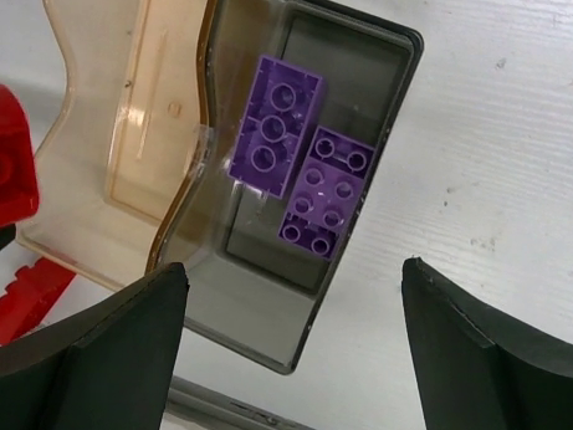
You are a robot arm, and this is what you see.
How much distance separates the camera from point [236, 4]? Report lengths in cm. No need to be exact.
roughly 20 centimeters

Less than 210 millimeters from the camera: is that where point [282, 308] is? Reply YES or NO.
NO

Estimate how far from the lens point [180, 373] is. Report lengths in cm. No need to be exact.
roughly 34 centimeters

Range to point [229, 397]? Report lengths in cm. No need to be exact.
roughly 33 centimeters

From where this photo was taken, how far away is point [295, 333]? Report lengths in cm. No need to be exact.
roughly 25 centimeters

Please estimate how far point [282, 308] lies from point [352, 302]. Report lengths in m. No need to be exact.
roughly 0.04 meters

